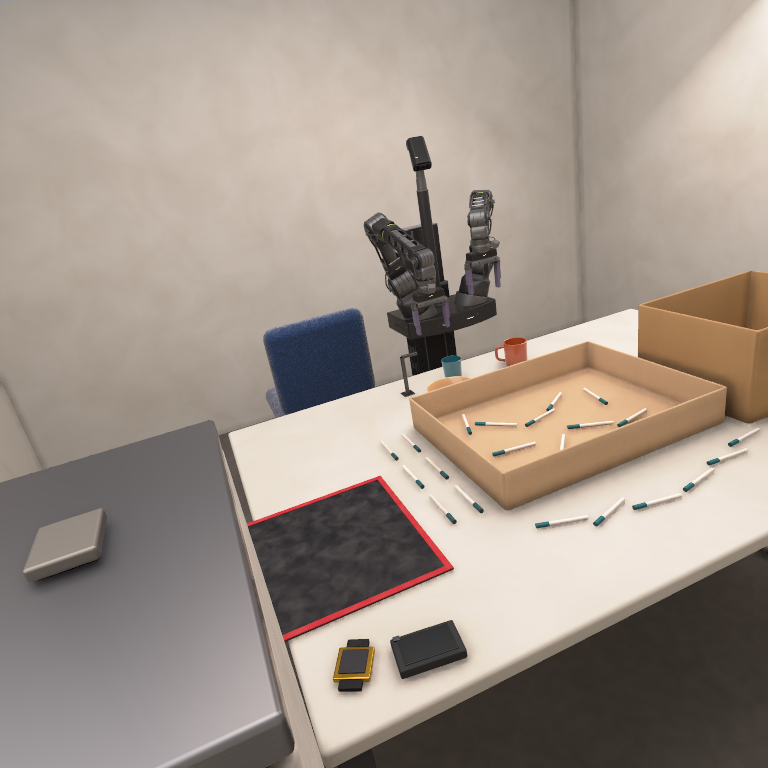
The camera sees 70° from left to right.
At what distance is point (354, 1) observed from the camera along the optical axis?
328.1 cm

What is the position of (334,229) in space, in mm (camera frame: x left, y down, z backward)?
(333, -1040, -3651)

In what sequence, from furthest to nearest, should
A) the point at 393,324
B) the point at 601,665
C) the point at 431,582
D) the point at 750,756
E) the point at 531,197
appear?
the point at 531,197 > the point at 393,324 > the point at 601,665 > the point at 750,756 > the point at 431,582

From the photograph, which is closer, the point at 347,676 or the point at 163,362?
the point at 347,676

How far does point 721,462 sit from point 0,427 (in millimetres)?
3390

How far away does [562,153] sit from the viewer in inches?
161.68

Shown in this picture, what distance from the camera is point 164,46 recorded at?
9.855ft

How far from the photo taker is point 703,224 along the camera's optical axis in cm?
335.1

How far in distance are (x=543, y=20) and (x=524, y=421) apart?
11.137 feet

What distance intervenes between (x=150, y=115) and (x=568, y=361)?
2703mm

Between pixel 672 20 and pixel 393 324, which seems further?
pixel 672 20

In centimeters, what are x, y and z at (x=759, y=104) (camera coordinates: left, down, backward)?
(-197.7, -147.2, -285.6)

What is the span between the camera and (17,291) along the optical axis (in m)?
3.098

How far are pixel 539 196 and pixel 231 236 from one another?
7.623 feet

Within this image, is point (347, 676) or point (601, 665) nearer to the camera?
point (347, 676)

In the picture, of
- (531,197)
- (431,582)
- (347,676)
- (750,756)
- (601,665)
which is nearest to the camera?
(347,676)

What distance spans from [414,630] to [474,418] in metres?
0.851

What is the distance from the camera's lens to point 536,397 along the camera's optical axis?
1.835 meters

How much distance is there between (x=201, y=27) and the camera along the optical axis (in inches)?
119.66

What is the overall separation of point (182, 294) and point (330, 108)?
1497 millimetres

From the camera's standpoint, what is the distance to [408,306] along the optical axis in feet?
7.906

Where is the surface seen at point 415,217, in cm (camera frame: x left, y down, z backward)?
(-22.3, -117.7, -383.4)

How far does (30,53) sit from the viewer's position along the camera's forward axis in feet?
9.203
